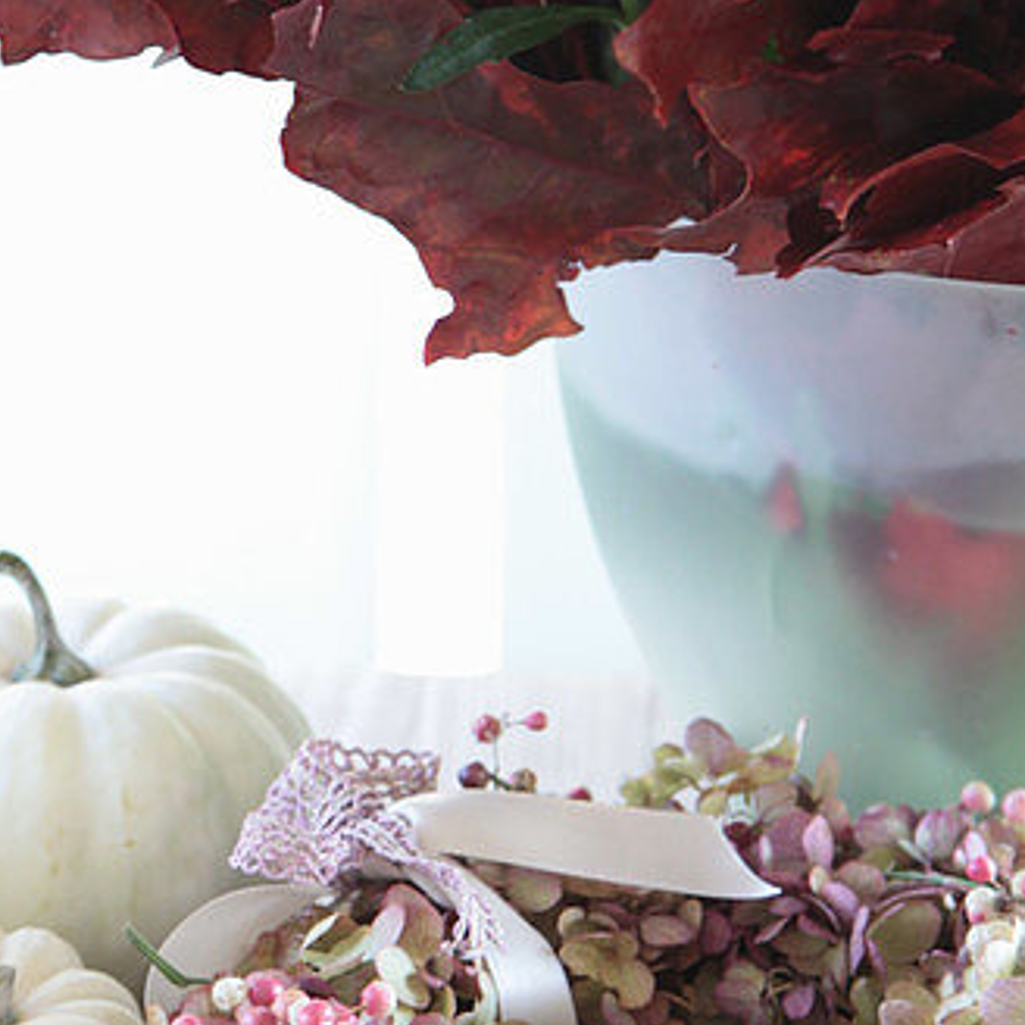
Work out how far the white ribbon bow is from the camera's viewpoint.
Answer:
Approx. 91.8 centimeters.
